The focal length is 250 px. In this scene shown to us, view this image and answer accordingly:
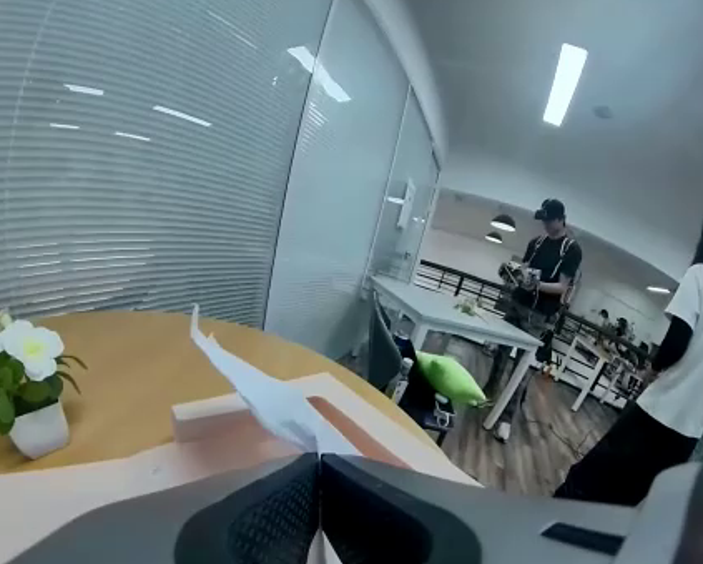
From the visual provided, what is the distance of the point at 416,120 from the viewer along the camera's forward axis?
2.263m

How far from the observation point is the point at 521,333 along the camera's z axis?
1571 mm

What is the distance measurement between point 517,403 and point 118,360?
2275 millimetres

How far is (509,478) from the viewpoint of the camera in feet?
3.806

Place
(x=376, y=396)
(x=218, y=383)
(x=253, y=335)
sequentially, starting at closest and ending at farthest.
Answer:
(x=218, y=383) < (x=376, y=396) < (x=253, y=335)

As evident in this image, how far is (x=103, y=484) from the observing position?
4.54 inches

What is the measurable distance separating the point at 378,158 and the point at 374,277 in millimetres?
972

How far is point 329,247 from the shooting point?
1525mm

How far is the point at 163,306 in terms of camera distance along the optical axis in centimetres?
68.2

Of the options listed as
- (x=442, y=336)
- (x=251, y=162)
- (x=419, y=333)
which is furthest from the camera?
(x=442, y=336)

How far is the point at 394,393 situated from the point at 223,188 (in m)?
0.991

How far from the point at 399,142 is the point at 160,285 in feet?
6.752

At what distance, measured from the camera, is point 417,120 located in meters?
2.304

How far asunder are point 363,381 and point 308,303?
41.36 inches

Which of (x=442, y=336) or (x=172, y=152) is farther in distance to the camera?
(x=442, y=336)

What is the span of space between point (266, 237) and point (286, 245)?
0.136 m

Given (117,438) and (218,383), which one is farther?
(218,383)

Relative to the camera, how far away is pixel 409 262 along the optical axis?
355.2 centimetres

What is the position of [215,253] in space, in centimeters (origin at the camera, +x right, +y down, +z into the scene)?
(-48.5, -11.7, 83.6)

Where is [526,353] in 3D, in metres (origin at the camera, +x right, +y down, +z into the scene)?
(1.208, 0.436, 1.530)

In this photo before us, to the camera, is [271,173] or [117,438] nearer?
[117,438]

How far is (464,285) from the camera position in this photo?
4181mm

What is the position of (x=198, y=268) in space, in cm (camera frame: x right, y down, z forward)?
(-52.2, -6.3, 78.2)
